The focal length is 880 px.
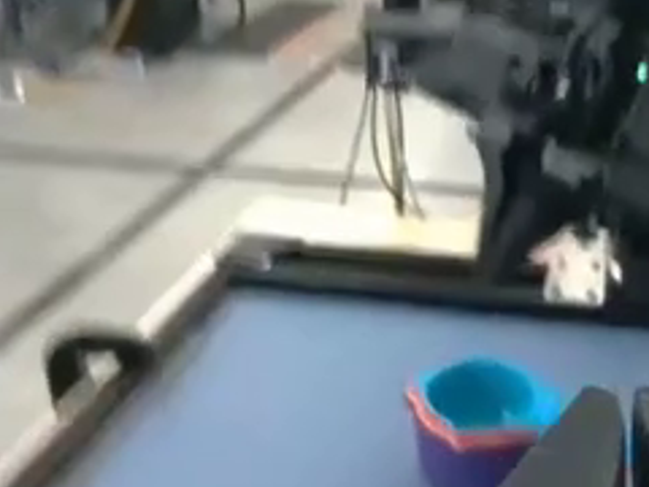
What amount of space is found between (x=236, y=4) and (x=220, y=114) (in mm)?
1724

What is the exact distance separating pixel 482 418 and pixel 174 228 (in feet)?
8.043

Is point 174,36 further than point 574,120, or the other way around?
point 174,36

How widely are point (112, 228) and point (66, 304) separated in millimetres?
460

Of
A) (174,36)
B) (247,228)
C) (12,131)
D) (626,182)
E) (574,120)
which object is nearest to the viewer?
(574,120)

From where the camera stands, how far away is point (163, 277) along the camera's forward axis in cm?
268.2

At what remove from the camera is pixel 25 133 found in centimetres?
376.0

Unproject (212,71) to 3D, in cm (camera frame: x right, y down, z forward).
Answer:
(-49.8, -80.9, 442.0)

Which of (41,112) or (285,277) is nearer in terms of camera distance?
(285,277)

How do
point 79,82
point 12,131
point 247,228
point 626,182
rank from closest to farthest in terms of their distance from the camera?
point 626,182 → point 247,228 → point 12,131 → point 79,82

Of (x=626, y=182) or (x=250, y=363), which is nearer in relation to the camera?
(x=626, y=182)

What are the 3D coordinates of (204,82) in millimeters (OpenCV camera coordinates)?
(-520, -736, 4299)

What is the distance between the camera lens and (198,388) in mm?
683

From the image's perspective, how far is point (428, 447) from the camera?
0.544 m

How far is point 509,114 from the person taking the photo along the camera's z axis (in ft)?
1.508

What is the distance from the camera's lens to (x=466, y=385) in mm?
572

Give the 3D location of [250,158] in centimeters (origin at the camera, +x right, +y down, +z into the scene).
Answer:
(-25.6, -31.6, 345.0)

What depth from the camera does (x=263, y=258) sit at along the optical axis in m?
0.831

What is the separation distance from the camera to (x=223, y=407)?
0.659m

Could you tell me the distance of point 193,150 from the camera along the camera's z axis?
11.675 feet

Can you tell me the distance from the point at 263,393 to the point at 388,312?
14.1cm

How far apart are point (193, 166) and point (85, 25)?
1.665m

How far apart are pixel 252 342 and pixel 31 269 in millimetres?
2168
